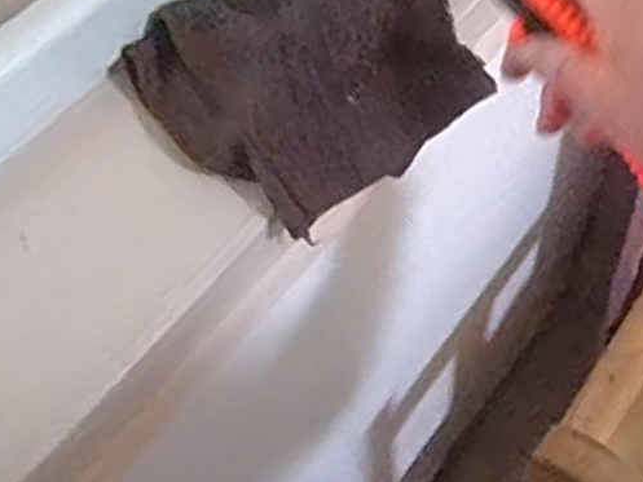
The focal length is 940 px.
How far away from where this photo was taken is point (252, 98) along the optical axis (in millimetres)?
406

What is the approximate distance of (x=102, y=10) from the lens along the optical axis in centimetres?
57.2

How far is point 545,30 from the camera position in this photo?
373 mm

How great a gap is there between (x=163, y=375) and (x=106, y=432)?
52mm

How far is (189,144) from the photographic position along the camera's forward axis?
0.427 meters

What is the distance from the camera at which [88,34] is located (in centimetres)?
57.9

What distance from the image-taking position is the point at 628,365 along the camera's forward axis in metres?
0.724

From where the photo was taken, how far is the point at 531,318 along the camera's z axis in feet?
3.625

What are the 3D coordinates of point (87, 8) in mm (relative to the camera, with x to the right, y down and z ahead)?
(-138, -139, 570)

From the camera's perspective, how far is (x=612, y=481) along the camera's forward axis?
63.1 centimetres

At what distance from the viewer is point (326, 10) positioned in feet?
1.381

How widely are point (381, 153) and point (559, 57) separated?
0.309 ft

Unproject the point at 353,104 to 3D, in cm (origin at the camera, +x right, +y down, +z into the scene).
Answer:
(1.5, -6.2, 42.0)

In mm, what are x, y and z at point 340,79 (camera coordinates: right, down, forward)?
(9, -73, 419)
